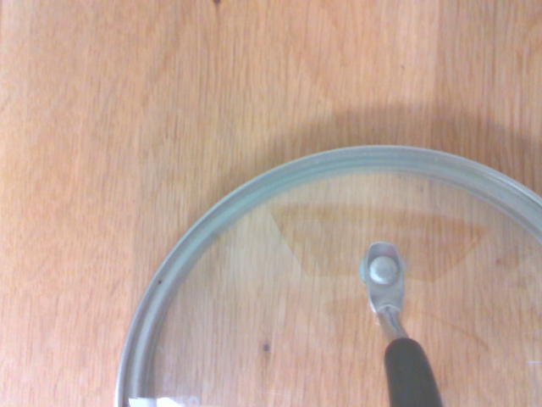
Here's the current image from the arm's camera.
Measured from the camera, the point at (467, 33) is 0.18 meters away.
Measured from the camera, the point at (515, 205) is 0.17 meters away.
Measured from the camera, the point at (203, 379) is 0.18 meters away.
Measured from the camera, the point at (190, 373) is 0.18 meters away.
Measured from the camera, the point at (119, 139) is 0.18 meters away.
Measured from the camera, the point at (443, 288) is 0.18 meters away.
